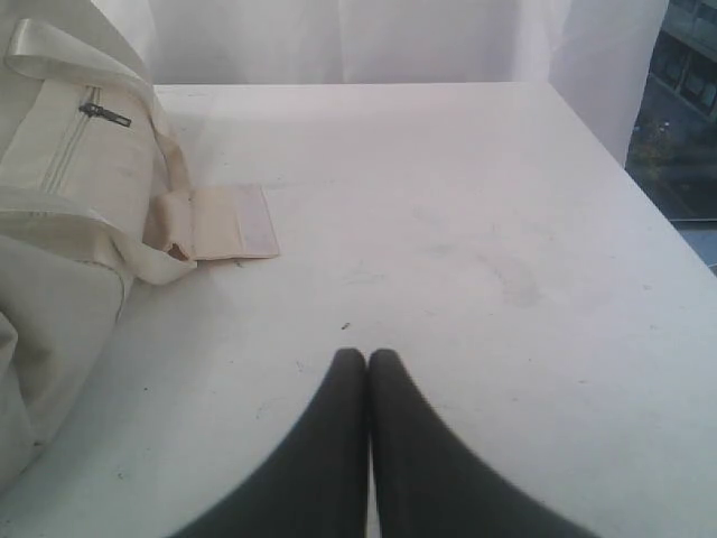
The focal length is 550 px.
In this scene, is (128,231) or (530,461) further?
(128,231)

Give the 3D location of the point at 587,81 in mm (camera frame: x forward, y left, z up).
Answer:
(763, -316, 225)

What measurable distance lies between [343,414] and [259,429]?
0.730 ft

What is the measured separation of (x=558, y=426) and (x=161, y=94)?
59.5cm

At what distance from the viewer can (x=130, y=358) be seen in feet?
1.103

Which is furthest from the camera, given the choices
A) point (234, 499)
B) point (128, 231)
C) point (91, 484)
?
point (128, 231)

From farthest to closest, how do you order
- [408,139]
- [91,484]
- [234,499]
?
1. [408,139]
2. [91,484]
3. [234,499]

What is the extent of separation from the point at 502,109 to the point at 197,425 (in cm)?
50.2

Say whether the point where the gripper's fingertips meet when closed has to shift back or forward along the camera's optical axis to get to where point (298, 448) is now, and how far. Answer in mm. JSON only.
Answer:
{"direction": "back", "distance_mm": 41}

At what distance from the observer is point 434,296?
14.99 inches

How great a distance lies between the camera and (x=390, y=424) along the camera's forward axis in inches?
3.40

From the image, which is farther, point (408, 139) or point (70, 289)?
point (408, 139)

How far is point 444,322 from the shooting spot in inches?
14.16

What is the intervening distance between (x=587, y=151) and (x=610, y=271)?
0.198 m

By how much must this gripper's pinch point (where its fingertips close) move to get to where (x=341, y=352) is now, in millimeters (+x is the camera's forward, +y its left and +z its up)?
(216, 11, -31)

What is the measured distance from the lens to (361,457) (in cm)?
9.0

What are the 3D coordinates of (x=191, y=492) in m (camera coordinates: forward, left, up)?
(0.267, 0.079, -0.118)

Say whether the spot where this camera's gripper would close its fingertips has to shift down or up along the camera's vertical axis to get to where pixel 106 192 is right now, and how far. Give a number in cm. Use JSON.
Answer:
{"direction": "up", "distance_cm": 6.9}

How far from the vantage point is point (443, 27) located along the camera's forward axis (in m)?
0.741

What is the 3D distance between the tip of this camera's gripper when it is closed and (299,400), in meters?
0.200

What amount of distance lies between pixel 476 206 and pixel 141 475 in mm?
323

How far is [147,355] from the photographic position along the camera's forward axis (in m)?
0.337

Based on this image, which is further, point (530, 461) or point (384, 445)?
point (530, 461)

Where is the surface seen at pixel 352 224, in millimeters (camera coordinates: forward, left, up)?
(452, 4, 17)

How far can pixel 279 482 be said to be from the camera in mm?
71

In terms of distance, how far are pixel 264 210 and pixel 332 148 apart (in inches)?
5.04

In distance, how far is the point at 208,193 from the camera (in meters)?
0.494
